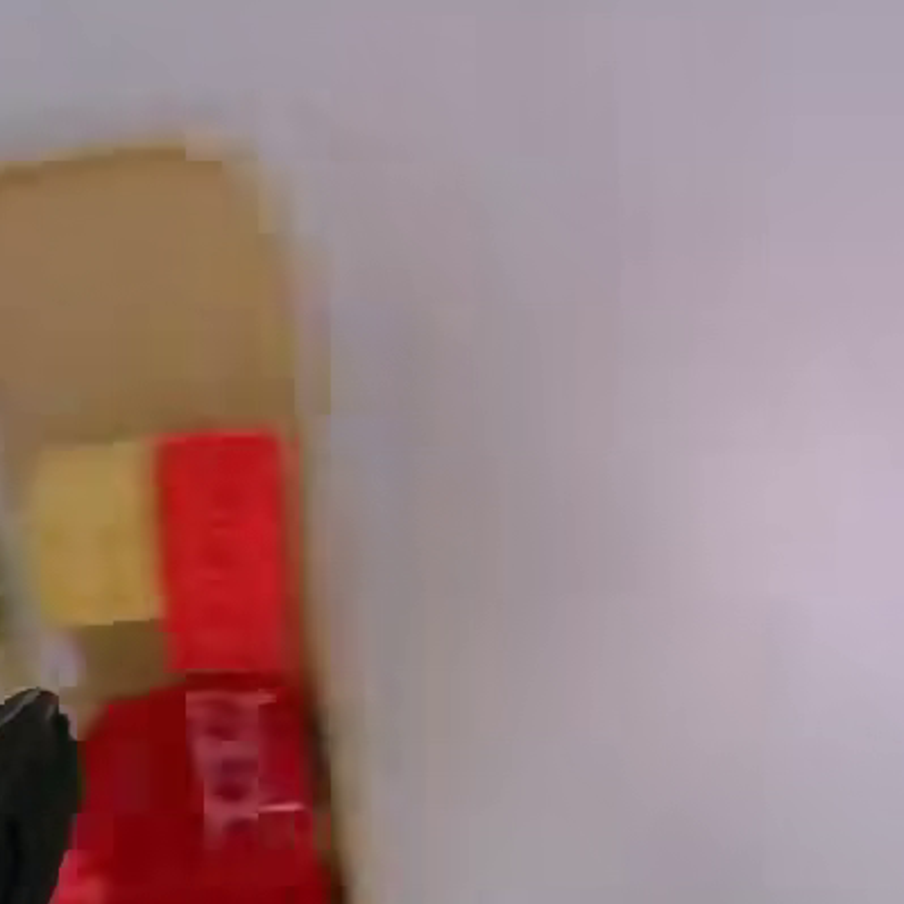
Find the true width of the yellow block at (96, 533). Approximately 0.033 meters
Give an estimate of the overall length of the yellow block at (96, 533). Approximately 0.048 meters
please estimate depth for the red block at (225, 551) Approximately 0.233 meters
